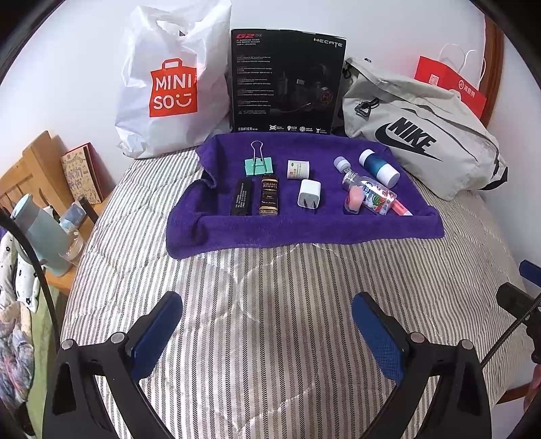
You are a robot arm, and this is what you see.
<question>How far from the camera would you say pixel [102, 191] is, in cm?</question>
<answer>53.9 centimetres.</answer>
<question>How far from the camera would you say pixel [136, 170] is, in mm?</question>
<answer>341 millimetres.</answer>
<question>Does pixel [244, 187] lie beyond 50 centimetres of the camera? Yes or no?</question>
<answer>No.</answer>
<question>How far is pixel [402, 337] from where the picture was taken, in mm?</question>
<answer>65 millimetres.</answer>
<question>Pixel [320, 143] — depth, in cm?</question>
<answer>34.7 centimetres.</answer>
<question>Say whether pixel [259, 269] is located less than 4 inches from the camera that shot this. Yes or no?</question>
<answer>No.</answer>
